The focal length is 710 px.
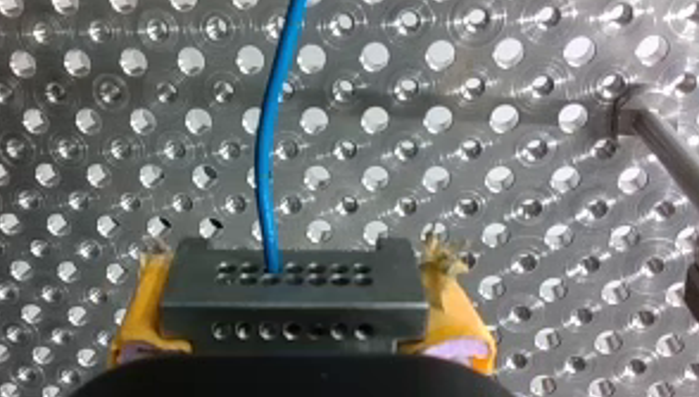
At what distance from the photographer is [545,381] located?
10.50 inches

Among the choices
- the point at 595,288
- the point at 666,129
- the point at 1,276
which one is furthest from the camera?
the point at 1,276

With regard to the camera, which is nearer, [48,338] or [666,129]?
[666,129]

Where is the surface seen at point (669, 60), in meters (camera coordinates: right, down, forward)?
(0.093, -0.040, 0.220)

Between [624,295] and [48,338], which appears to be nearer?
[624,295]

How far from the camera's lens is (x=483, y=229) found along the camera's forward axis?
24.6cm

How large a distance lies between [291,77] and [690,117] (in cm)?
12.2

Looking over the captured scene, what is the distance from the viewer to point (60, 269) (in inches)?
10.68

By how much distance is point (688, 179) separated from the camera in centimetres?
17.6

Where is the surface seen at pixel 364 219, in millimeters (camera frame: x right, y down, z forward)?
(5, 7, 249)

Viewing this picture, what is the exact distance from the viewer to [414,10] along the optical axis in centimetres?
22.2

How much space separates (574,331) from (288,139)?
12.1cm

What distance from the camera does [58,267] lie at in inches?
10.64

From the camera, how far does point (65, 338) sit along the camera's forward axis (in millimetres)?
285

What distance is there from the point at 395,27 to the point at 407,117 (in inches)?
1.12

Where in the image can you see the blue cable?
[267,124]

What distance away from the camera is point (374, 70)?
9.04 inches

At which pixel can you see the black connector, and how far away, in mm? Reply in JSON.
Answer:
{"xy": [288, 286], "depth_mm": 120}

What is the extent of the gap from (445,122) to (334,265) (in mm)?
118
